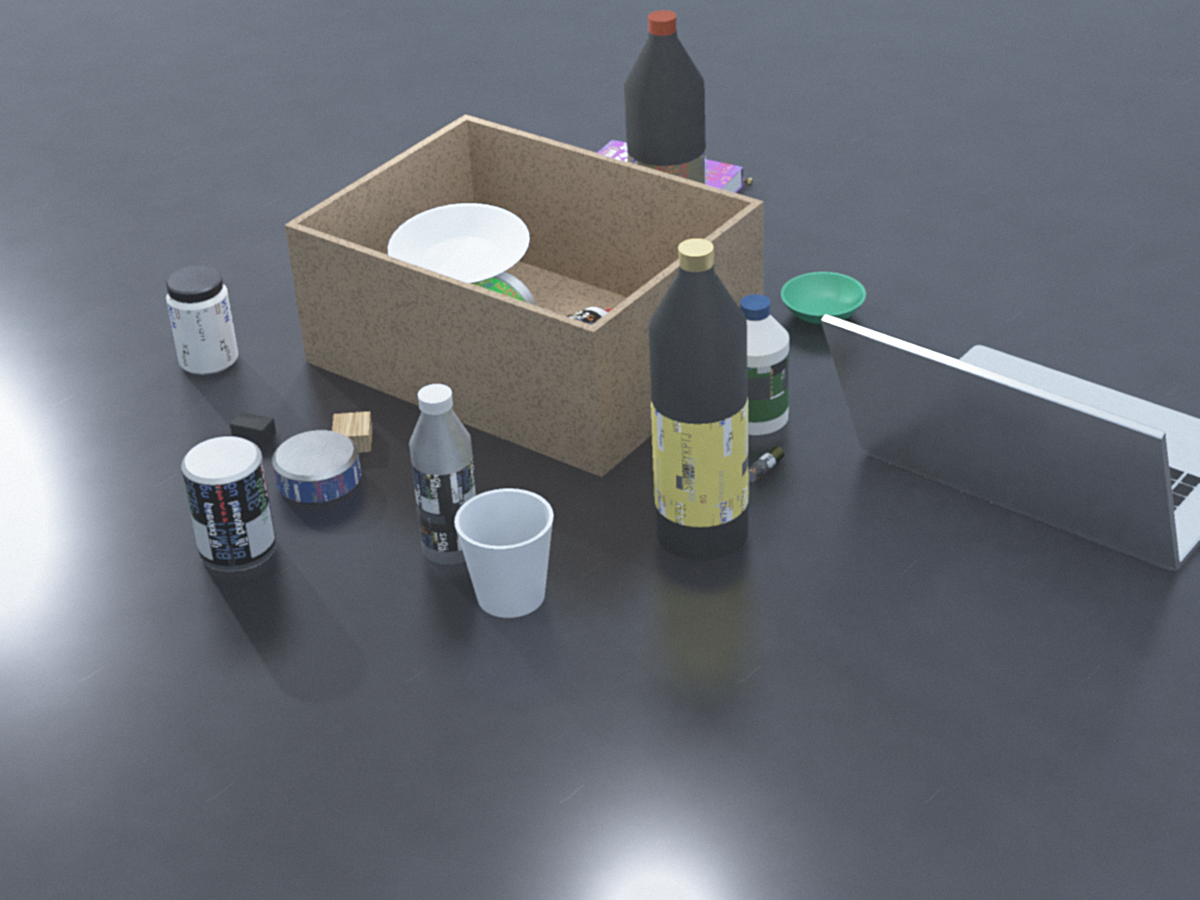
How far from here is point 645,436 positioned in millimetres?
2064

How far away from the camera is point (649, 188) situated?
86.13 inches

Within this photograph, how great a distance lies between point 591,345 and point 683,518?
0.19 m

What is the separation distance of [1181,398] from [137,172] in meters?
1.34

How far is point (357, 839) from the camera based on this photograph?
1.63 m

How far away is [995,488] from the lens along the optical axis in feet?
6.32

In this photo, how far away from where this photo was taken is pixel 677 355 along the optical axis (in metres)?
1.77

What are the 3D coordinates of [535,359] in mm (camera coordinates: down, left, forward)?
(-89, 63, 1989)

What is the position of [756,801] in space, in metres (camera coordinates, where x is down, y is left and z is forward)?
(0.285, -0.127, 1.643)

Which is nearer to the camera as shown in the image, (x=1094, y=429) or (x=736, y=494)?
(x=1094, y=429)

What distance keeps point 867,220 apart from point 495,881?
3.625 ft

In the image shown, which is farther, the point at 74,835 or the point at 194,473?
the point at 194,473

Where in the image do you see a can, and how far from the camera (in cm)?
[229,504], 187.1 cm

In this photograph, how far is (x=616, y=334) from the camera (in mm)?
1955

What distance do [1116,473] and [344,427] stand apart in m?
0.77

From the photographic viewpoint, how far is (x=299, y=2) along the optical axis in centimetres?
303.9

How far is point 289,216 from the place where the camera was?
2.49 m

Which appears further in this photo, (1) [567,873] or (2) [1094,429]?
(2) [1094,429]
